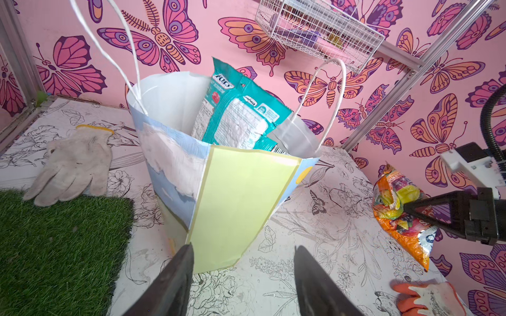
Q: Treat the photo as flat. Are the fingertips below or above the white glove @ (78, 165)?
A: Below.
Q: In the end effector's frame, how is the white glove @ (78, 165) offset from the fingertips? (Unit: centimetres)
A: left: 34.2; down: 9.9; forward: 26.7
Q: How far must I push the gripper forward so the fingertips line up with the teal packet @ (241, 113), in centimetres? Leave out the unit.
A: 14.1
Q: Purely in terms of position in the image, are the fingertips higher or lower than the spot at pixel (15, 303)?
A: Higher.
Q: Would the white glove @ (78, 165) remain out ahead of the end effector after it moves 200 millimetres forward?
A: Yes.
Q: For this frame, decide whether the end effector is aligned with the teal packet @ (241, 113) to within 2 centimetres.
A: No.
